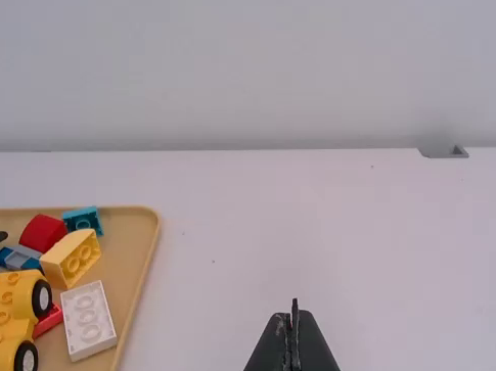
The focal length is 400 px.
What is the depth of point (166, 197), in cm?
46.5
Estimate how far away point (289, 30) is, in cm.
50.3
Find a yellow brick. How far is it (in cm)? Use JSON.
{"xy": [73, 259], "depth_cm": 34.1}
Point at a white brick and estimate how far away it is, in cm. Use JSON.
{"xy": [88, 320], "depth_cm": 30.3}
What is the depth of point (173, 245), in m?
0.40
